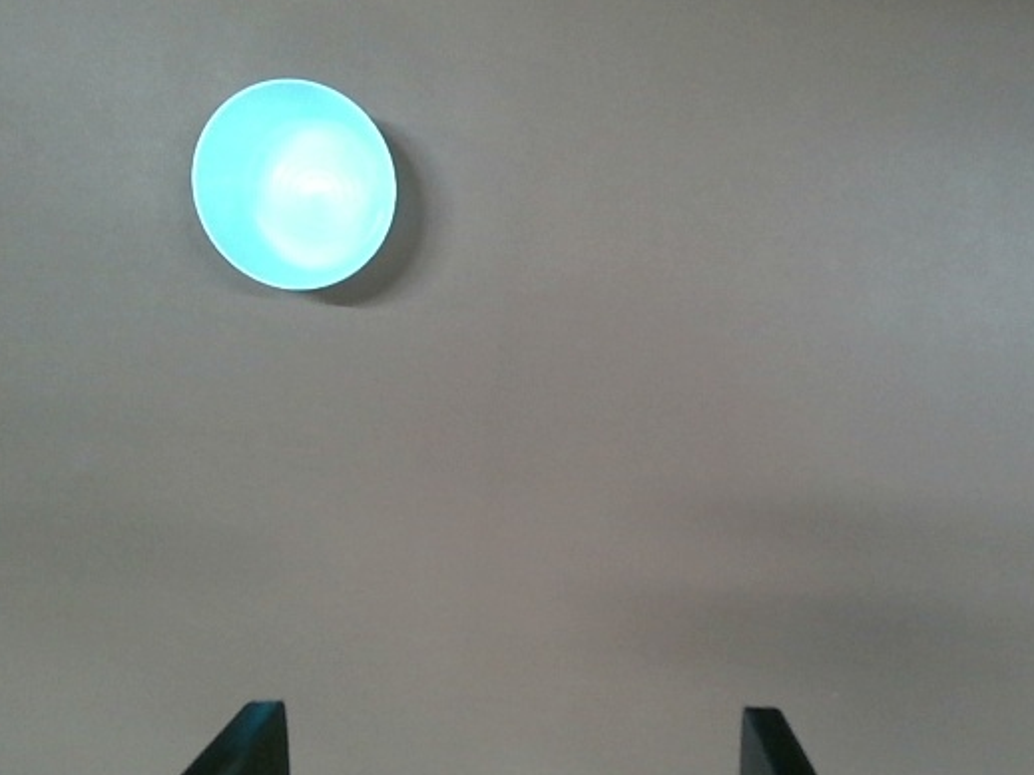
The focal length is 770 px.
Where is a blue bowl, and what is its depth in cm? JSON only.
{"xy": [295, 182], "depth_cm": 48.7}
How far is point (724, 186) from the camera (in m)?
0.498
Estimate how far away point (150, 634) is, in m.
0.548
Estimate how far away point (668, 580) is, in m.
0.548
